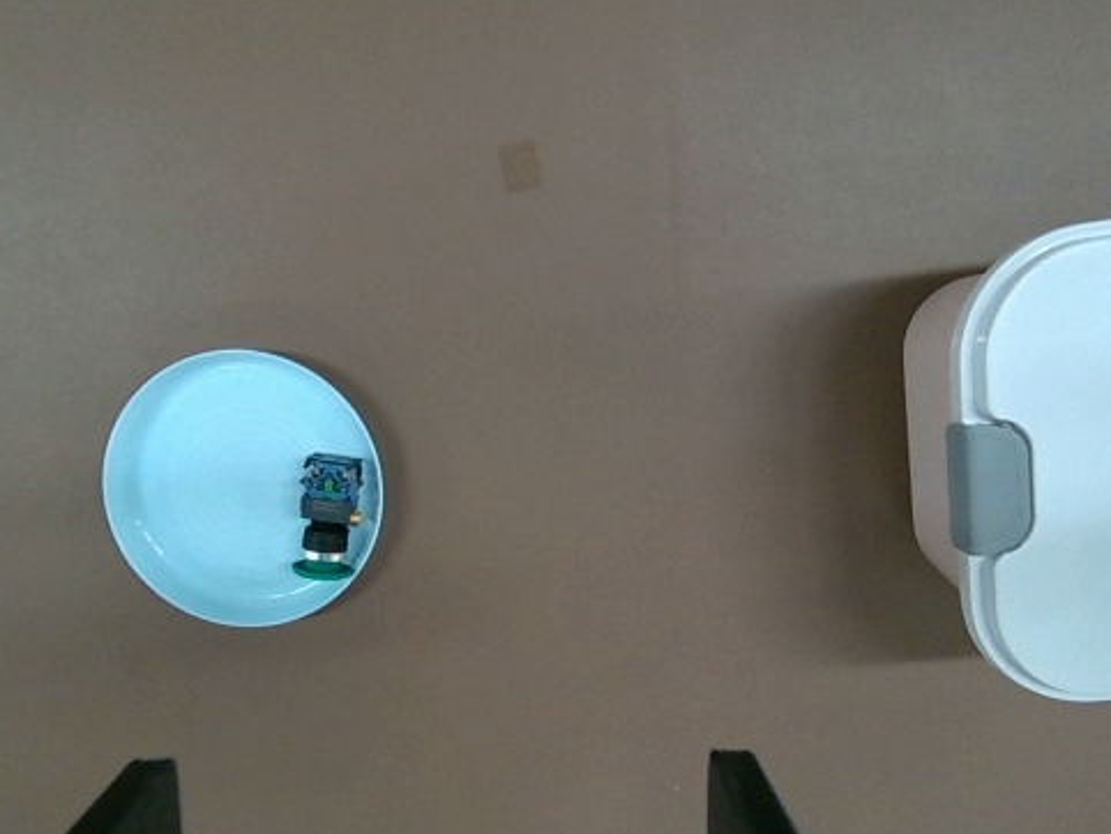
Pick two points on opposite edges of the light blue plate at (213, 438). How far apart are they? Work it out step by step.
Real size: about 18.3 cm
Edge pixels: (243, 351), (243, 625)
Size in pixels = 625 - 351 = 274 px
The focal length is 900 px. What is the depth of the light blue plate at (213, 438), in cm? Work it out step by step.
Distance = focal length * real size / size in pixels = 900 * 18.3 / 274 = 60.1 cm
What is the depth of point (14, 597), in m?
0.62
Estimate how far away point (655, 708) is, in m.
0.61
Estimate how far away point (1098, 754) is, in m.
0.61
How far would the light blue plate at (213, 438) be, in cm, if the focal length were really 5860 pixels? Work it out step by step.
Distance = focal length * real size / size in pixels = 5860 * 18.3 / 274 = 391.4 cm
